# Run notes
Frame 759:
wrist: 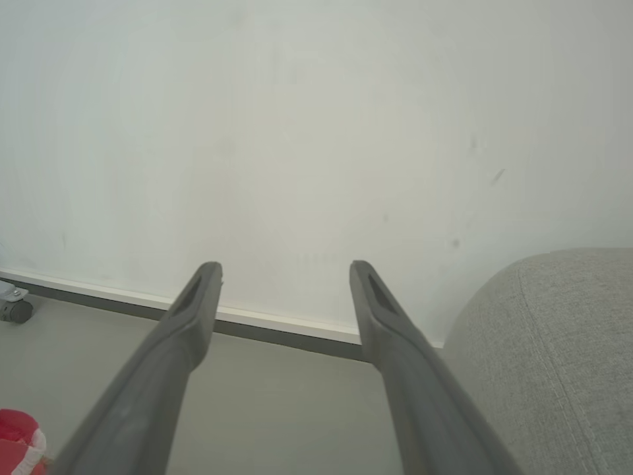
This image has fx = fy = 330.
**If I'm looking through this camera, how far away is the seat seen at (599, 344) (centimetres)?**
18.0

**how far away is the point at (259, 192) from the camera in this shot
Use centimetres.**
47.9

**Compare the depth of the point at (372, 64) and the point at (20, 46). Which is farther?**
point at (20, 46)

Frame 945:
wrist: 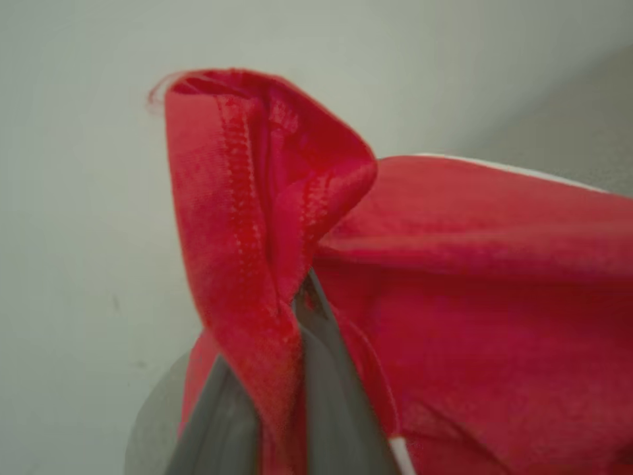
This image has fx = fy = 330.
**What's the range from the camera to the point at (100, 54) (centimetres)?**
26.3

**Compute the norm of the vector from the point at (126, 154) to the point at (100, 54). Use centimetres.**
8.2

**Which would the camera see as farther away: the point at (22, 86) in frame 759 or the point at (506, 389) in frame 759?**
point at (22, 86) in frame 759

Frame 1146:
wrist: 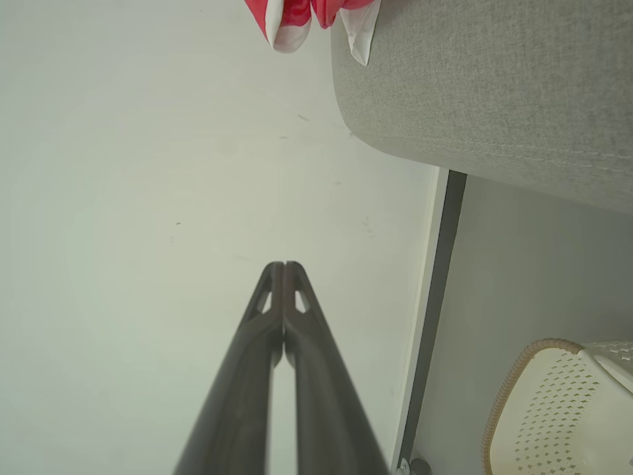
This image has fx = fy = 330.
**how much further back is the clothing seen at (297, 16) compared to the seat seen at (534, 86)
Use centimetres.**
11.7

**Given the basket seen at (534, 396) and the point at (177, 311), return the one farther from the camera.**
point at (177, 311)

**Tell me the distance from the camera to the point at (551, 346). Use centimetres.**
35.7

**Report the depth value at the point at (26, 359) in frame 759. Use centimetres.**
59.4

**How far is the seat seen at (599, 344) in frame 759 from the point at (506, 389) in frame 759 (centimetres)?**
5.8

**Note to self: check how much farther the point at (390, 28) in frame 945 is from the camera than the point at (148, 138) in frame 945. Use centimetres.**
6.9

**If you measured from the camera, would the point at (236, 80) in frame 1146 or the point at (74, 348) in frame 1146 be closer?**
point at (236, 80) in frame 1146

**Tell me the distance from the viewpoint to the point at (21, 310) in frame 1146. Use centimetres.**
59.1

